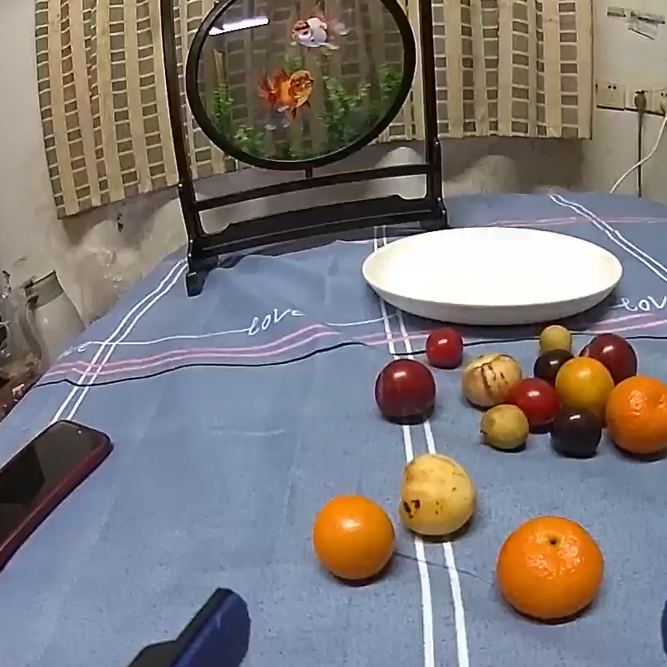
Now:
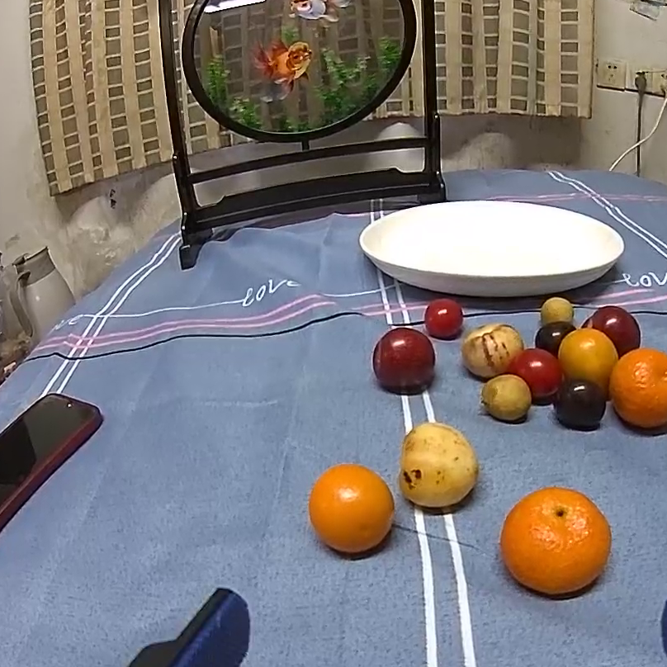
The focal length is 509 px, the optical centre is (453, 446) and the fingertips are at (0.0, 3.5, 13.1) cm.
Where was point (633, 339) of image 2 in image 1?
[629, 366]
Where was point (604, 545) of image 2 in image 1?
[597, 572]
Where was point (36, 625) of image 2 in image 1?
[49, 644]
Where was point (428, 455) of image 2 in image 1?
[427, 485]
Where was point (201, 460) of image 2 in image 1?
[208, 487]
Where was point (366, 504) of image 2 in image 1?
[367, 533]
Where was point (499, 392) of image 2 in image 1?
[497, 422]
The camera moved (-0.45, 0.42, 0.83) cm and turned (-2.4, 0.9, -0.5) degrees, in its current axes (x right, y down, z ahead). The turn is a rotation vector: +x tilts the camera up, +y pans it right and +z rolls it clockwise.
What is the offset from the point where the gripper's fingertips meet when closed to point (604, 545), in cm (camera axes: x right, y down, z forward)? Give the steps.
Same point in image 1: (597, 572)
Lens distortion: small
Without the rotation = (597, 572) rotated by (2.4, -0.9, 0.5) degrees = (586, 550)
Parallax in x = 586 − 604 = -18 px
Pixels from centre = 586 − 453 = 133 px
Depth = (focal length × move right − pixels from centre × move ahead) ÷ parallax = (509 × (-0.45) − 133 × 0.83) ÷ (-18) = (-229.05 − 110.39) ÷ (-18) = -339.44 ÷ (-18) = 18.9 cm
Right of the camera ≈ 5.9 cm
Down from the camera ≈ 3.8 cm
Offset = (right, down, depth) − fingertips = (5.9, 3.8, 18.9) − (0.0, 3.5, 13.1) = (5.9, 0.3, 5.8) cm
Between the fingers? no
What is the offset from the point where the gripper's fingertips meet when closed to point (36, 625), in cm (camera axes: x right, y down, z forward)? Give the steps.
Same point in image 1: (49, 644)
Lens distortion: too large to triangulate
Depth ≈ 17.3 cm
Right of the camera ≈ -20.3 cm
Down from the camera ≈ 8.7 cm
Offset = (right, down, depth) − fingertips = (-20.3, 8.7, 17.3) − (0.0, 3.5, 13.1) = (-20.3, 5.2, 4.2) cm
Between the fingers? no
